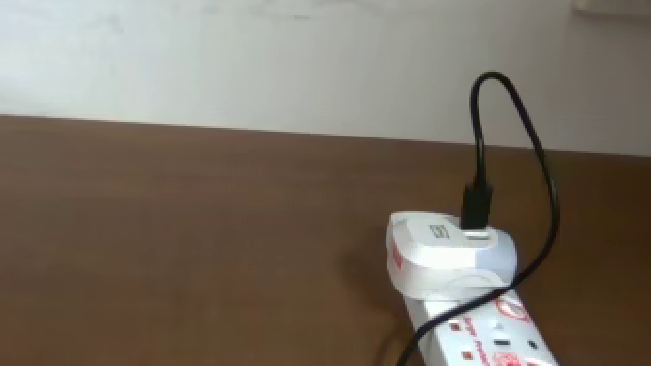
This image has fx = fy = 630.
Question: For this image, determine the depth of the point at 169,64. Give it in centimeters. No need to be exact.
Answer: Approximately 58 centimeters

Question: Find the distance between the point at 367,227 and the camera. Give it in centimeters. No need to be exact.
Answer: Approximately 49 centimeters

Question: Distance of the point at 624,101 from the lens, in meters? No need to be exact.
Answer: Approximately 0.67 meters

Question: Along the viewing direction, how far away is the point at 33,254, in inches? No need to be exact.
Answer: Approximately 16 inches

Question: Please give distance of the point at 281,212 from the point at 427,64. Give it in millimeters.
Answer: Approximately 227 millimeters

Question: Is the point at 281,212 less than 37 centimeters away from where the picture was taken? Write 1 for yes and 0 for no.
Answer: 0

